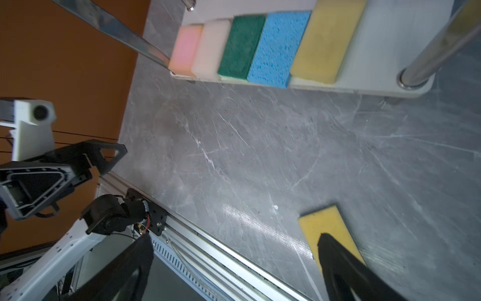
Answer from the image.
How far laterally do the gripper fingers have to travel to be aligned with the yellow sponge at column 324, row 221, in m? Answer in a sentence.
Centering the tool tip on the yellow sponge at column 324, row 221 calls for a sideways translation of 0.16 meters to the right.
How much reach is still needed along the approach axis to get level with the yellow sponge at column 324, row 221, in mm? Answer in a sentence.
Looking down the gripper's axis, the fingertips are behind the yellow sponge at column 324, row 221 by 141 millimeters.
